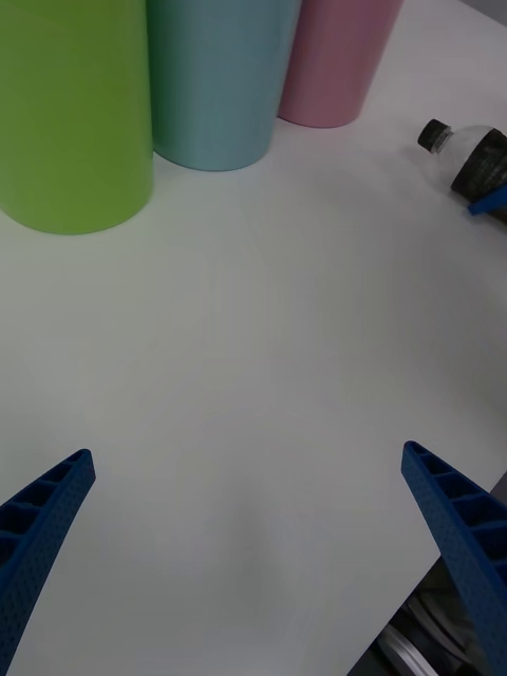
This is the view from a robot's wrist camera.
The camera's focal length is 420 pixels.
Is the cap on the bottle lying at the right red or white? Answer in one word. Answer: Black.
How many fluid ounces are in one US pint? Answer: There are 16 US fluid ounces in one US pint.
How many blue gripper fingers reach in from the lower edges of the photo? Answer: There are two blue gripper fingers.
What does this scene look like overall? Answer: Three smooth, coloured containers stand in a row at the top left of a pale surface, and a bottle with a black cap lies on its side at the upper right. Two blue, ribbed gripper fingers reach in from the lower left and lower right. The middle of the surface is empty.
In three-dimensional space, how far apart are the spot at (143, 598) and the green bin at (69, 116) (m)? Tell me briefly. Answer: The Euclidean distance from the spot at (143, 598) to the green bin at (69, 116) measures 0.306 meters.
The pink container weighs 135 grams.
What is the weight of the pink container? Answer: 135 grams.
